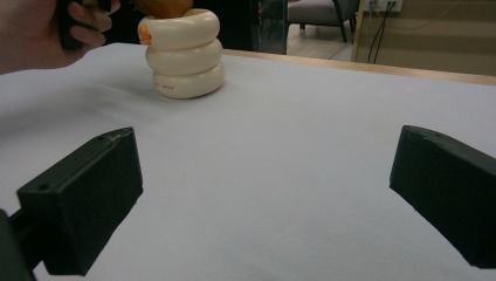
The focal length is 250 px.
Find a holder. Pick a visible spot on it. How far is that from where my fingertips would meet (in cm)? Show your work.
Where the fingertips would meet: pixel (267, 160), depth: about 11.2 cm
Holder: pixel (183, 53), depth: about 30.8 cm
Forward = object depth - fingertip depth = 30.8 - 11.2 = 19.6 cm
Right of the fingertips: about -8.6 cm
Down from the fingertips: about -11.5 cm
Distance = sqrt(forward^2 + right^2 + down^2) = sqrt(19.6^2 + (-8.6)^2 + (-11.5)^2) = 24.3 cm
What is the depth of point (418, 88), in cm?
32.8
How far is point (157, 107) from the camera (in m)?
0.331
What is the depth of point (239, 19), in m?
1.486
